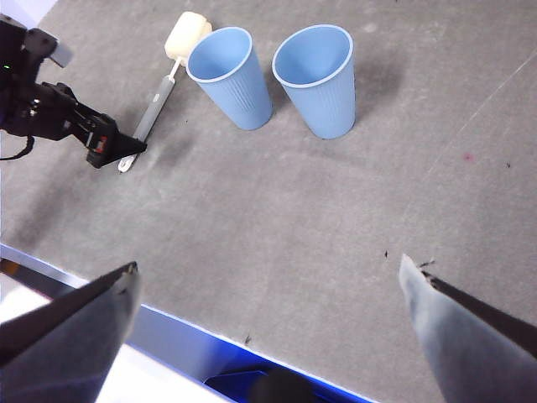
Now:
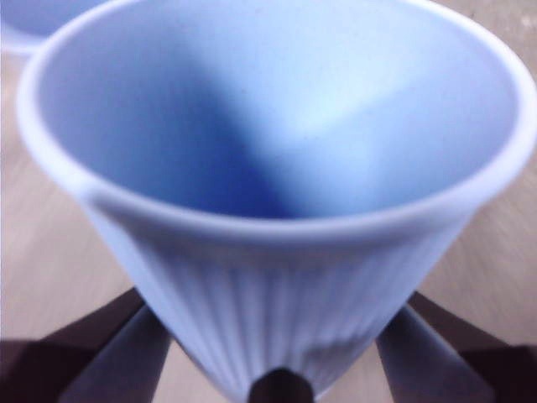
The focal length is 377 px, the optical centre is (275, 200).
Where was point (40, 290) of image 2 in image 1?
[226, 189]
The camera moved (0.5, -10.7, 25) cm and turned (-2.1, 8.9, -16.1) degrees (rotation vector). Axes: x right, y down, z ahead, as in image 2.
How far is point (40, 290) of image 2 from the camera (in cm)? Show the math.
Same point in image 1: (226, 189)
Lens distortion: small
Without the rotation = (226, 189) rotated by (2.1, -8.9, 16.1) degrees = (173, 153)
Parallax in y = 153 - 290 = -137 px
Pixels from centre = 153 - 200 = -47 px
Depth = (focal length × move down - pixels from centre × move ahead) / parallax = (377 × (-10.7) - (-47) × 25) / (-137) = (-4033.9 - (-1175)) / (-137) = -2858.9 / (-137) = 20.9 cm
